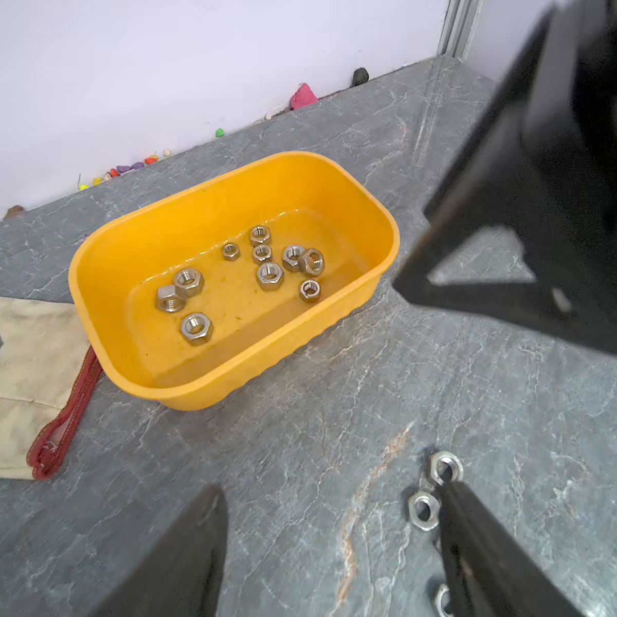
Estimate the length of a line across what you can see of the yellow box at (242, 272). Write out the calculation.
Real size ≈ 24.7 cm
Edges: (93, 347), (380, 204)
Size in the image = √((380 − 93)² + (347 − 204)²) = 321 px
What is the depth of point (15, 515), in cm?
23.2
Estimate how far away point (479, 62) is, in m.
0.63
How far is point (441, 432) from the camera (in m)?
0.28
